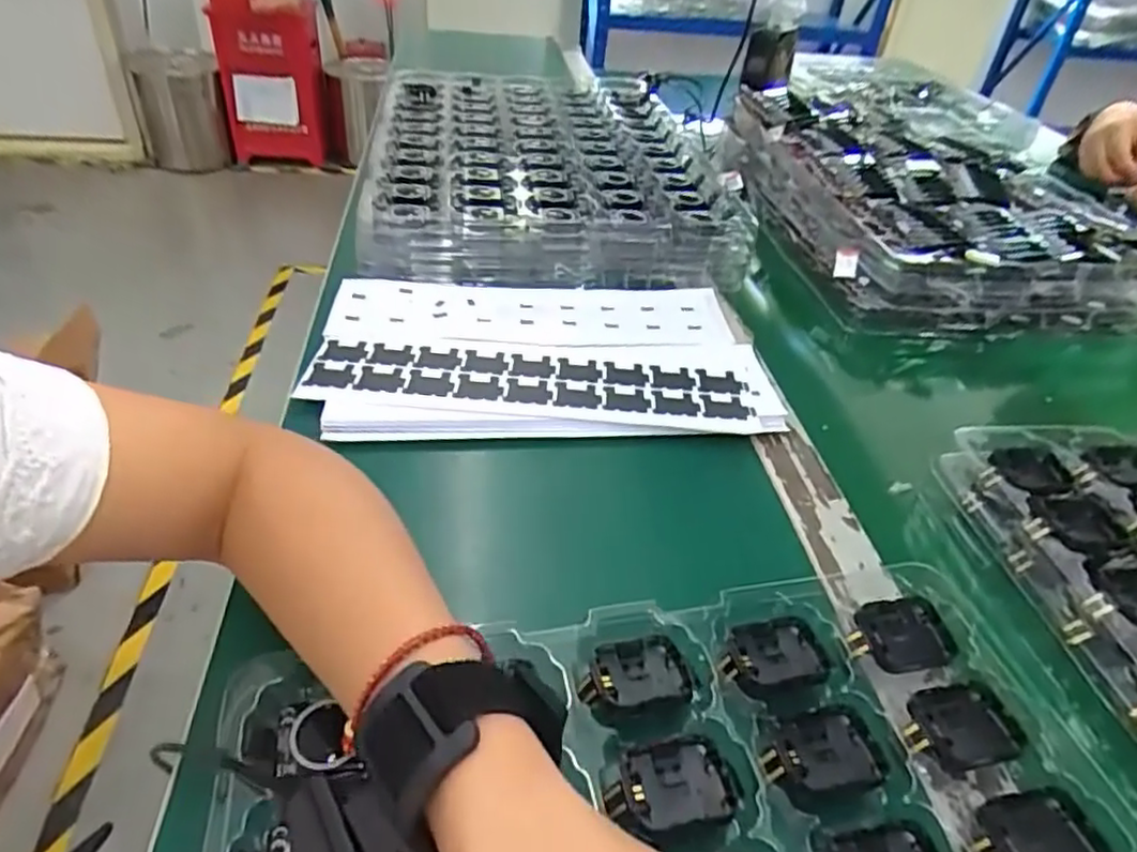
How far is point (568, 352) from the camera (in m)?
0.507
